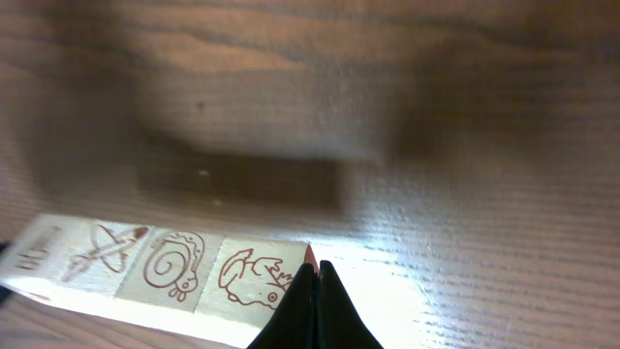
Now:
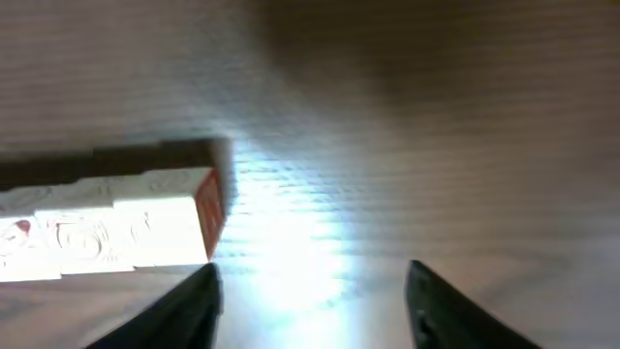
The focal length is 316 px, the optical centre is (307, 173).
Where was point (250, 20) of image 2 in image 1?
[479, 193]
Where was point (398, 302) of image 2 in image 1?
out of view
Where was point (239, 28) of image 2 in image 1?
[466, 198]
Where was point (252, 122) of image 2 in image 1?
[457, 282]
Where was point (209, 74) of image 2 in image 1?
[426, 231]
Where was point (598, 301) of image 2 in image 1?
out of view
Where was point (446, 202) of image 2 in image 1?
out of view
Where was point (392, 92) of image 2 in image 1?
out of view
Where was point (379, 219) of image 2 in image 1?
out of view
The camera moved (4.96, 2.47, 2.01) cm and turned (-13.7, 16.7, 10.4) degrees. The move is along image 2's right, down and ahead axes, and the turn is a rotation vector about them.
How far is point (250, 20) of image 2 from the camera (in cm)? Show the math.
Same point in image 1: (479, 193)
Lens distortion: small
Without the rotation = (479, 193) rotated by (13.7, -16.7, -10.4) degrees = (370, 97)
Parallax in x = 370 - 250 = 120 px
Pixels from centre = 370 - 307 = 63 px
Depth = (focal length × move right - pixels from centre × move ahead) / parallax = (316 × 4.96 - 63 × 2.01) / 120 = (1567.36 - 126.63) / 120 = 1440.73 / 120 = 12.0 cm
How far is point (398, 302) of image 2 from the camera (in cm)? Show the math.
Same point in image 1: out of view, so can't triangulate
Depth by eye ≈ 17.2 cm
